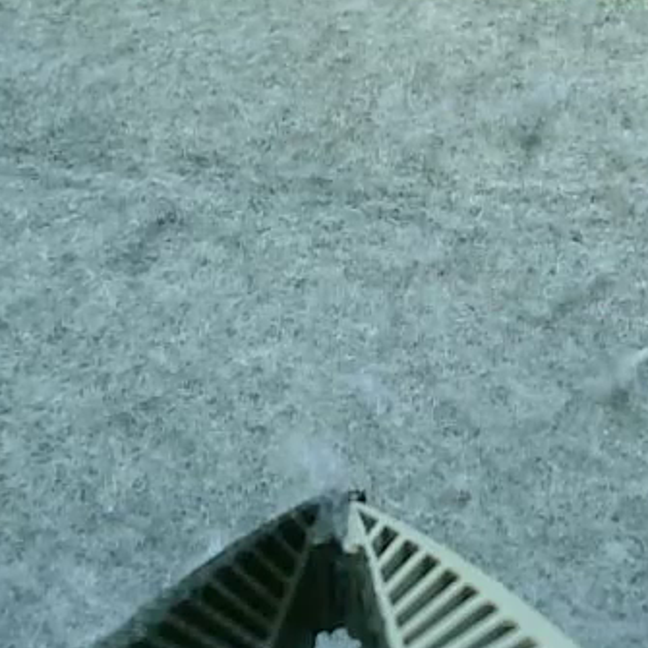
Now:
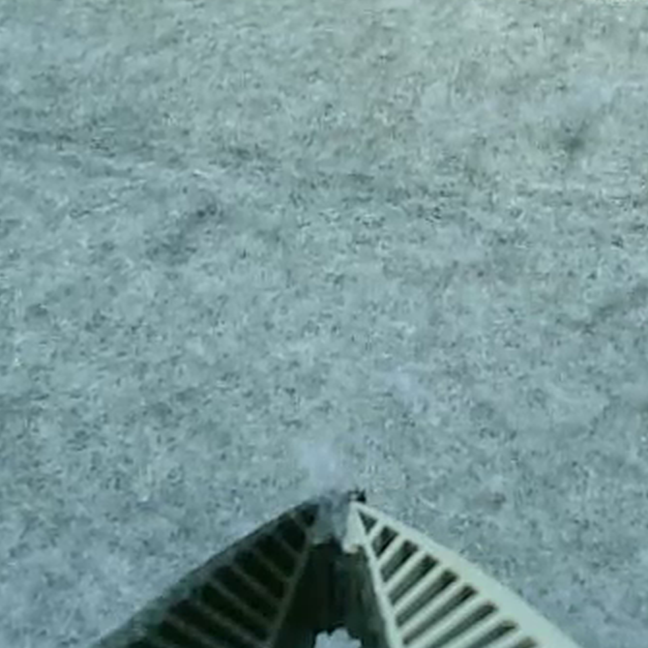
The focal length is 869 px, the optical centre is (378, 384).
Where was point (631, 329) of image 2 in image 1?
[591, 324]
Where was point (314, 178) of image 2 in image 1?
[273, 183]
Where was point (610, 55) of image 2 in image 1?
[564, 51]
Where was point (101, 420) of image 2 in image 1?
[65, 432]
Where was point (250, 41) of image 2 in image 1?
[206, 48]
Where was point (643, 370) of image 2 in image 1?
[604, 364]
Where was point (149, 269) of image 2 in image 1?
[111, 279]
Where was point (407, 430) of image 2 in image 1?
[371, 431]
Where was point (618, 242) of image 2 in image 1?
[576, 238]
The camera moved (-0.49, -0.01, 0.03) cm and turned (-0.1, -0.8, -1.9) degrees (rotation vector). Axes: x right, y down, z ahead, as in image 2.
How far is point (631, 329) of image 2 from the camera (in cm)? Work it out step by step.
In image 1: (591, 324)
Lens distortion: small
With the camera's turn undone = (591, 324) rotated by (0.1, 0.8, 1.9) degrees = (606, 330)
Parallax in x = 606 - 631 = -25 px
Pixels from centre = 606 - 378 = 228 px
Depth = (focal length × move right - pixels from centre × move ahead) / parallax = (869 × (-0.49) - 228 × 0.03) / (-25) = (-425.81 - 6.84) / (-25) = -432.65 / (-25) = 17.3 cm
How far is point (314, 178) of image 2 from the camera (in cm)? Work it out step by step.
In image 1: (273, 183)
Lens distortion: small
With the camera's turn undone = (273, 183) rotated by (0.1, 0.8, 1.9) degrees = (292, 179)
Parallax in x = 292 - 314 = -22 px
Pixels from centre = 292 - 378 = -86 px
Depth = (focal length × move right - pixels from centre × move ahead) / parallax = (869 × (-0.49) - (-86) × 0.03) / (-22) = (-425.81 - (-2.58)) / (-22) = -423.23 / (-22) = 19.2 cm
